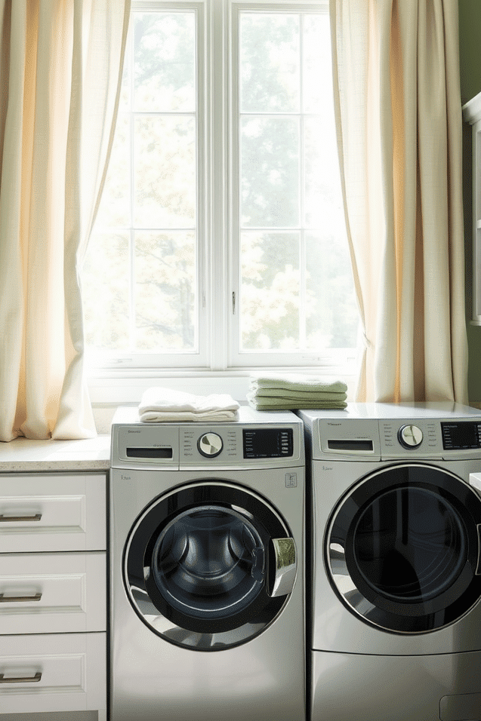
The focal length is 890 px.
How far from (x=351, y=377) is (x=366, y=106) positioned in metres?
0.99

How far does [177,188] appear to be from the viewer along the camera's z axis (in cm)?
331

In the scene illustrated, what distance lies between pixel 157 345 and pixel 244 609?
3.58ft

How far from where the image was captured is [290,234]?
3.35m

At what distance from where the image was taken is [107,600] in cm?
268

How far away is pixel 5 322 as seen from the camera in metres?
3.03

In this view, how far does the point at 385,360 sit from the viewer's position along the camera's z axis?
3100 millimetres

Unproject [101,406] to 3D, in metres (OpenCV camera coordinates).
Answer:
(-0.51, 0.17, 3.28)

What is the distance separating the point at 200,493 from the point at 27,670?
0.74m

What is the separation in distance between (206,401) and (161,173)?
0.99 meters

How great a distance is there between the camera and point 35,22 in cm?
307

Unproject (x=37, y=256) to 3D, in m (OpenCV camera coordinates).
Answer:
(-0.70, -0.36, 3.04)

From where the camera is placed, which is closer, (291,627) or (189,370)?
(291,627)

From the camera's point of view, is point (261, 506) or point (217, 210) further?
point (217, 210)

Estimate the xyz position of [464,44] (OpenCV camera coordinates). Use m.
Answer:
(0.84, -1.19, 3.29)

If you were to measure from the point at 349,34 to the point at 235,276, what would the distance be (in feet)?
3.16

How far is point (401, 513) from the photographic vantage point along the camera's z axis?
2691 mm

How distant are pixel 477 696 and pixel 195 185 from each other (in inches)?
78.1

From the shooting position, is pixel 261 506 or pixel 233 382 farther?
pixel 233 382

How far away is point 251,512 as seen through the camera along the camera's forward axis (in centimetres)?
266

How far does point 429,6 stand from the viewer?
3161mm
